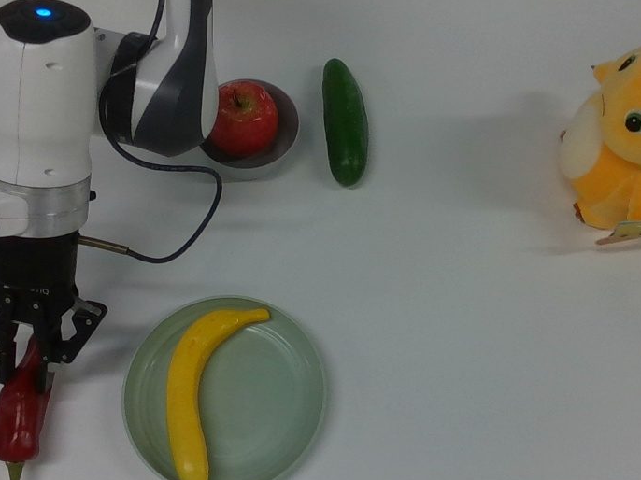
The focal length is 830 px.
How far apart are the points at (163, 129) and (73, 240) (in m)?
0.126
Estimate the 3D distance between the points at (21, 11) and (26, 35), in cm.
2.7
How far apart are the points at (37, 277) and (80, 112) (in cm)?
15.3
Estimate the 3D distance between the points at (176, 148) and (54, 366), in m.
0.235
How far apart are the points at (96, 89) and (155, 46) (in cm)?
8.1
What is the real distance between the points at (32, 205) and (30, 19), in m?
0.146
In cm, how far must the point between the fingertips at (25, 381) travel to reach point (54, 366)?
4.4
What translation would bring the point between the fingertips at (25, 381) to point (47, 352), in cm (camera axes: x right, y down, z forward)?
3.2, -3.3, -3.3
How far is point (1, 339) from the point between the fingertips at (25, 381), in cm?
5.7
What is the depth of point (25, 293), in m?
0.741
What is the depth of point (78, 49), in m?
0.630
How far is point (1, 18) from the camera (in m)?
0.625
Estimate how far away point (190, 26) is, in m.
0.714
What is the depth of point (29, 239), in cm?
70.7
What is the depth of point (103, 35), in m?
0.721
